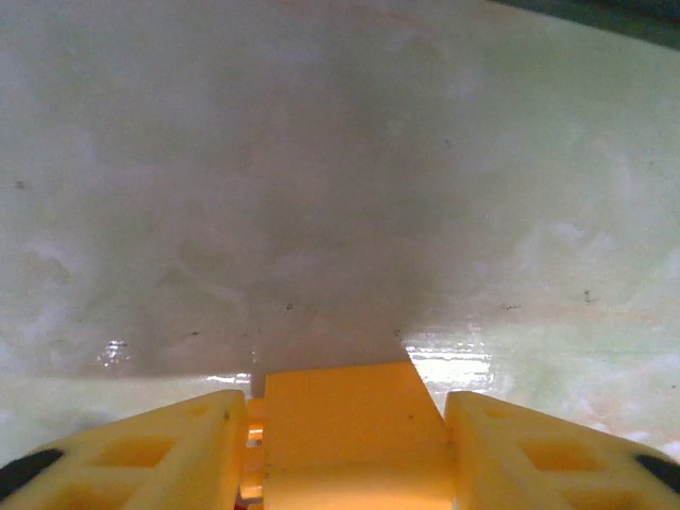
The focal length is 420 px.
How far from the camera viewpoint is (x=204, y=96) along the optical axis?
8.4 centimetres

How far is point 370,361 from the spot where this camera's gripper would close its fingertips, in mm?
15

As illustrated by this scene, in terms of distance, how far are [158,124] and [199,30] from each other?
2.0 centimetres

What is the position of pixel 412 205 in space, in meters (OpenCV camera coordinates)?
(0.017, -0.011, 0.097)

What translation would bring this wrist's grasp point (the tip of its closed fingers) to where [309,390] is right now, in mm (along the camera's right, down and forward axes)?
(-8, 2, 4)

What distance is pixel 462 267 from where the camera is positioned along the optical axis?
0.341 ft

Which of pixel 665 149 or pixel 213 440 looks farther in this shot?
pixel 665 149

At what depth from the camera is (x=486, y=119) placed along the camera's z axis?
0.093 meters

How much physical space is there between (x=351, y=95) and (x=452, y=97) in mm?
22

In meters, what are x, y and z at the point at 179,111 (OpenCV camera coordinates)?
(-0.033, -0.029, 0.084)

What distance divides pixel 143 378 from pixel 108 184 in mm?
48

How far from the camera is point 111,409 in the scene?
103 mm

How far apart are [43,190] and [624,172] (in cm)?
13.3

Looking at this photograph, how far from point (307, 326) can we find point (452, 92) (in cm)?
6.3

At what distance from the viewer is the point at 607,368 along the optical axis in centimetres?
12.0

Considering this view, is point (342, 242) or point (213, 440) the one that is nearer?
point (213, 440)

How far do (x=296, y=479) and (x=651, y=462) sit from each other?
5.7 cm

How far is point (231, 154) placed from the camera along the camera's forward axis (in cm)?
8.8

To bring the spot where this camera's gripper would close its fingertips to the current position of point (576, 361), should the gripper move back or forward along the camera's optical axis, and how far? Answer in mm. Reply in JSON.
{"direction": "forward", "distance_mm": 23}

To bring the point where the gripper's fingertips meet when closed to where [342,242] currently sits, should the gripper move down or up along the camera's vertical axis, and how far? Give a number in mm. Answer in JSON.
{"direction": "up", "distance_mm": 33}

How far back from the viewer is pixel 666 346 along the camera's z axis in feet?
0.396

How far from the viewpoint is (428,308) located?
10.6 centimetres

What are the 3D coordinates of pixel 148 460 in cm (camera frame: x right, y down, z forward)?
(-3.3, 3.6, 7.1)

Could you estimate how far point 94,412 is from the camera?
0.338ft

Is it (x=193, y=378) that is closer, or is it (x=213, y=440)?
(x=213, y=440)
